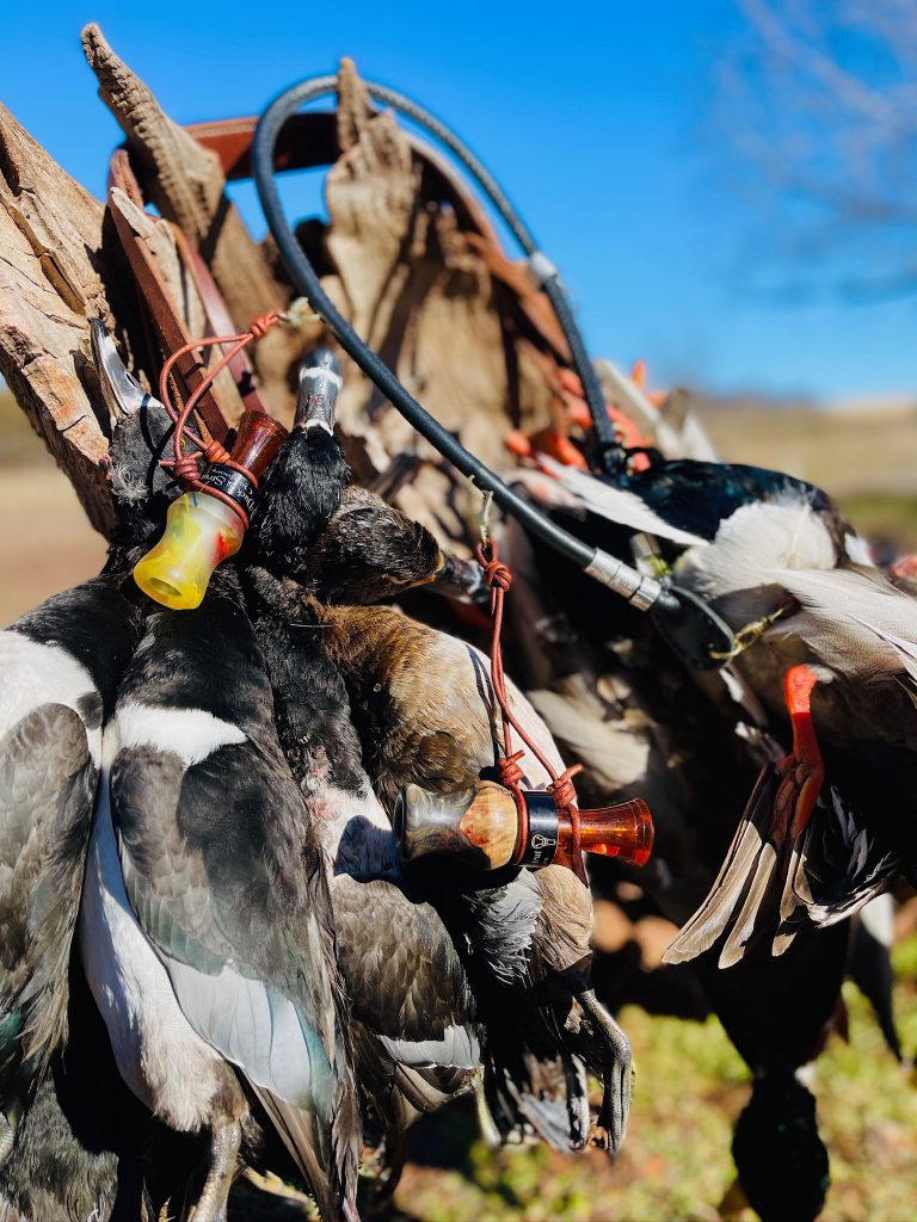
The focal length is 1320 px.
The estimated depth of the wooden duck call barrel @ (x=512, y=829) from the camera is 25 inches.
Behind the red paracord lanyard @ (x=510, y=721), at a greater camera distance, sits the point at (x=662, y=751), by 6 inches.
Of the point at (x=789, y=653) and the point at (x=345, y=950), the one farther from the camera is the point at (x=789, y=653).
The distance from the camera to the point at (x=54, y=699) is 24 inches.
